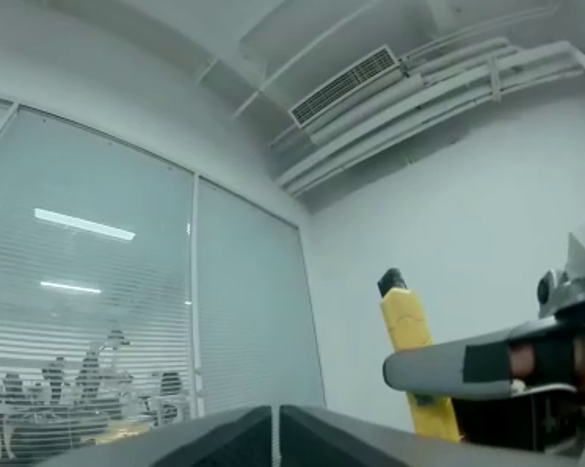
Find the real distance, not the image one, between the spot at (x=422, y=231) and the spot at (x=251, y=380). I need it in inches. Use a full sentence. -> As the crow flies, the spot at (x=422, y=231) to the spot at (x=251, y=380) is 65.3 in.
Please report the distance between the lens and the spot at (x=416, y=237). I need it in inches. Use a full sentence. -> Along the camera's viewing axis, the spot at (x=416, y=237) is 71.0 in out.
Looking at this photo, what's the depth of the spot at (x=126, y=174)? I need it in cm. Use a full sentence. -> Looking through the camera, the spot at (x=126, y=174) is about 106.4 cm away.
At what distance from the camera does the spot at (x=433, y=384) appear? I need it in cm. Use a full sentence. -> The camera sees the spot at (x=433, y=384) at a depth of 9.9 cm.
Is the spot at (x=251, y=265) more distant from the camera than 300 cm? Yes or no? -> no
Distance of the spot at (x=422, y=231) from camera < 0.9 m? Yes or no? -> no
